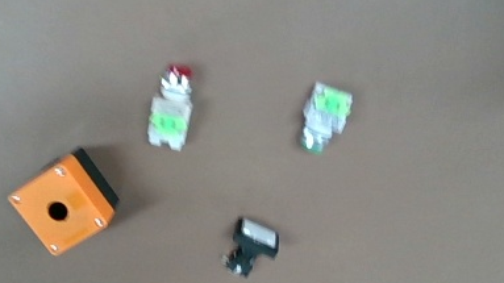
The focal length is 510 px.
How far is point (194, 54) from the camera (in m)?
0.516
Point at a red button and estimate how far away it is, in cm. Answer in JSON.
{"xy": [171, 109], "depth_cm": 51.0}
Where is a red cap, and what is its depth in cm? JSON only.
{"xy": [180, 71], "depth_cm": 50.7}
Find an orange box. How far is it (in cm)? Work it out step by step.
Position in the image: (61, 203)
Endpoints: (32, 229), (104, 178)
Size in the image = √((104 − 32)² + (229 − 178)²) = 88 px
True size ≈ 9.0 cm
Depth = focal length × true size ÷ size in the image = 510 × 9.0 ÷ 88 = 52.2 cm
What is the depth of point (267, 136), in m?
0.538
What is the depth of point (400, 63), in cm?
50.8
